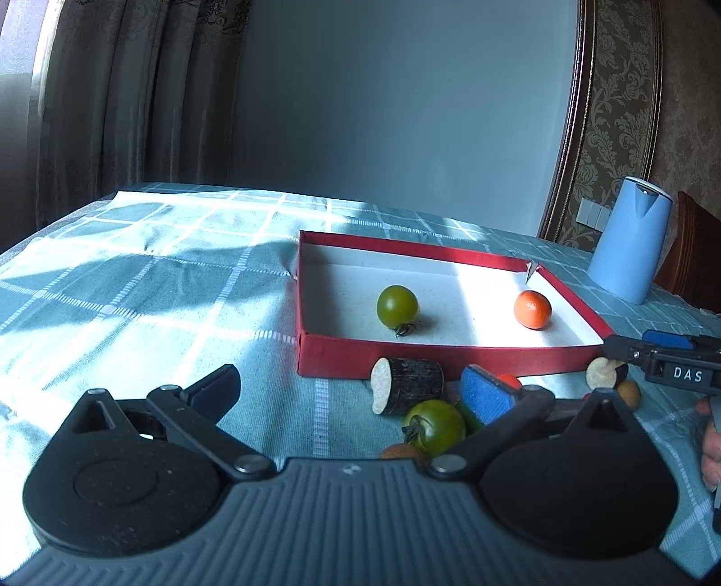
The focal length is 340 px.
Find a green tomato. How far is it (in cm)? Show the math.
Position in the image: (398, 307)
Edge pixels: (380, 294), (414, 322)
Apparent size = √((414 - 380)² + (322 - 294)²) = 44 px
Physical size ≈ 3.5 cm
Distance from the camera = focal length · physical size / apparent size = 340 · 3.5 / 44 = 27.0 cm
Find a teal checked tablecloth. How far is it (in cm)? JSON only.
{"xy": [158, 293], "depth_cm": 25.7}
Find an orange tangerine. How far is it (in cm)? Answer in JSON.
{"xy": [533, 309], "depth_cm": 30.7}
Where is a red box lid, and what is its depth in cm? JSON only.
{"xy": [406, 354], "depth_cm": 20.6}
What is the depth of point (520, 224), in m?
1.116
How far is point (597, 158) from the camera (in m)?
0.870
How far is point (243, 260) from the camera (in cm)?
33.9
